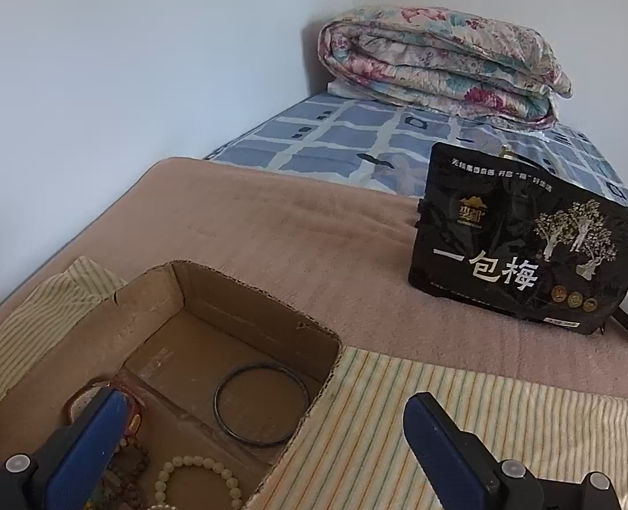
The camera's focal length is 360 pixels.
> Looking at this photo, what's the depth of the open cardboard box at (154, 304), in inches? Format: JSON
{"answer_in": 11.0}
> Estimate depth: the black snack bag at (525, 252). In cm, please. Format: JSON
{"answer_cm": 29.3}
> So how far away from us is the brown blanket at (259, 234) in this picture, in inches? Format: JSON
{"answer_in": 16.5}
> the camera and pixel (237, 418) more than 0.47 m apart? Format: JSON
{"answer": false}
